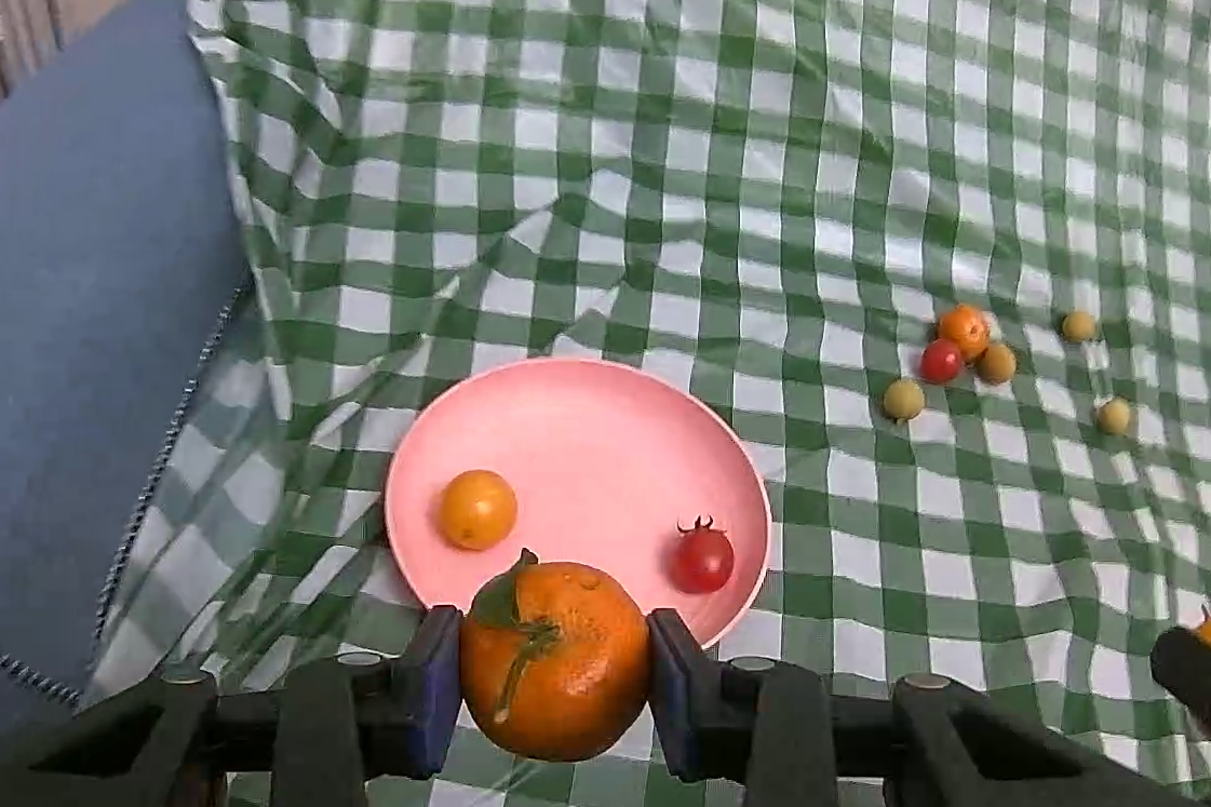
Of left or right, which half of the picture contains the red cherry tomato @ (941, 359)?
Right.
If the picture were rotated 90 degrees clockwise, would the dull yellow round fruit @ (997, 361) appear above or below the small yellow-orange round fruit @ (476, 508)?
Below.
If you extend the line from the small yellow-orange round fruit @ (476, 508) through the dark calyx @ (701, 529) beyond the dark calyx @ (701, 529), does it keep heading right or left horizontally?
Right.
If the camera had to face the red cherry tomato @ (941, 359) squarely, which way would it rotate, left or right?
Right.
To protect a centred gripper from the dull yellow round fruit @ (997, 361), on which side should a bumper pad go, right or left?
Right.
